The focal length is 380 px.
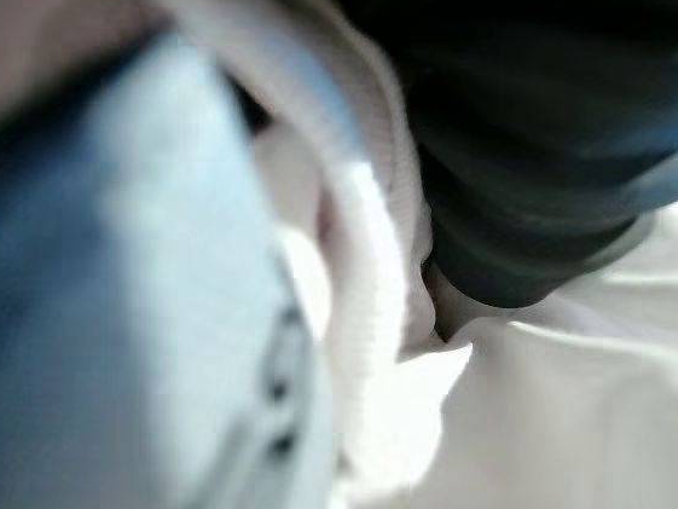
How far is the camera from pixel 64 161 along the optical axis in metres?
0.040

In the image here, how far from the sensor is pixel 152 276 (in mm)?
43

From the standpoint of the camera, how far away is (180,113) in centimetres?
4.3

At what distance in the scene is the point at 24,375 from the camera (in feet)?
0.123

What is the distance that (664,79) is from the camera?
0.159 ft

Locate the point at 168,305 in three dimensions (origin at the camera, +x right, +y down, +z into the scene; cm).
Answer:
(-2.0, 0.6, 4.4)

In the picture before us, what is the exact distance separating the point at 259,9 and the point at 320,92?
1.2 cm

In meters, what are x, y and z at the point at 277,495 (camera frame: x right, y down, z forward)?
(-0.010, 0.037, 0.056)

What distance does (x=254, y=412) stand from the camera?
0.051 metres

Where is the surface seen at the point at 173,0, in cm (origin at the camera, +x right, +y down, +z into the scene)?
(-2.0, -3.0, 4.7)

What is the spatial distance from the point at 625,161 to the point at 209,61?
0.209 feet

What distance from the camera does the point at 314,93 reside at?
5.2 centimetres

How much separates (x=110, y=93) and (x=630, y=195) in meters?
0.077

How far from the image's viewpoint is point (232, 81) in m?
0.054

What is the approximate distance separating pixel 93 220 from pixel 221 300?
0.63 inches

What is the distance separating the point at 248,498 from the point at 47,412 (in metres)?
0.029

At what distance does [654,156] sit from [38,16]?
0.310 feet

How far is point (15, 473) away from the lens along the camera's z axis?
3.5 centimetres
